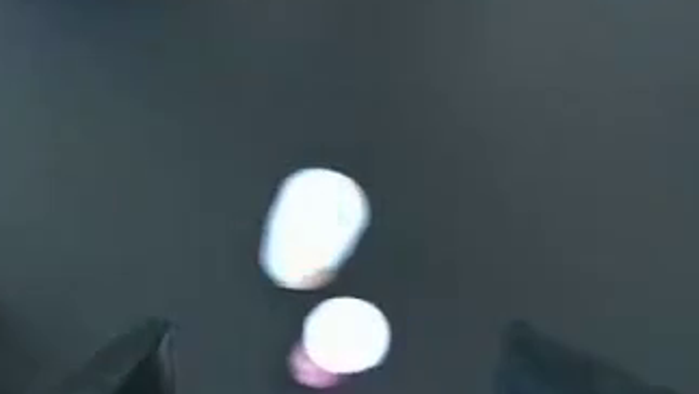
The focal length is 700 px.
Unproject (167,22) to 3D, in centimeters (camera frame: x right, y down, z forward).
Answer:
(-9.5, -9.0, 35.9)

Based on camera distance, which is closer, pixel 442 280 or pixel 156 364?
pixel 156 364

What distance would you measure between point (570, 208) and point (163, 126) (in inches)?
8.14

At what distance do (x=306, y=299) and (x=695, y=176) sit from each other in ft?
0.731

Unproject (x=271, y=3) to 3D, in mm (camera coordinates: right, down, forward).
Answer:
(-43, -104, 379)

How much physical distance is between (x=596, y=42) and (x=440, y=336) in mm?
202

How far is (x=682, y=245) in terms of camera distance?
37.1 cm

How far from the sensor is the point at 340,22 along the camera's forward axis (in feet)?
1.256

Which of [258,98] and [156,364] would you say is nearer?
[156,364]

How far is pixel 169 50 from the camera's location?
1.158ft

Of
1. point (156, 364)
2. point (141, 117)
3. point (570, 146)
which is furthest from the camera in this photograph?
point (570, 146)

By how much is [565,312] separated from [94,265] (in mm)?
220

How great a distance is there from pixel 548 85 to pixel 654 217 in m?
0.088

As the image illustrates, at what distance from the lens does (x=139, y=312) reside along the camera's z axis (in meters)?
0.296

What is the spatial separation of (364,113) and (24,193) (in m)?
0.170

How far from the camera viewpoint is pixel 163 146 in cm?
33.1

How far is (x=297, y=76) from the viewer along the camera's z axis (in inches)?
14.28

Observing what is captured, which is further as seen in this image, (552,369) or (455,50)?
(455,50)

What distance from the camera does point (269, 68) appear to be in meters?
0.361

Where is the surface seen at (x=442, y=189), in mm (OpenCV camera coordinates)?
(45, -3, 354)

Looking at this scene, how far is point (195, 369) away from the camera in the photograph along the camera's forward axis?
29.2 cm

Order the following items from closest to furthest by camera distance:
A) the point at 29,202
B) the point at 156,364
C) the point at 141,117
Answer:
the point at 156,364
the point at 29,202
the point at 141,117

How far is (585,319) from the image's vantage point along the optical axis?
34.3cm
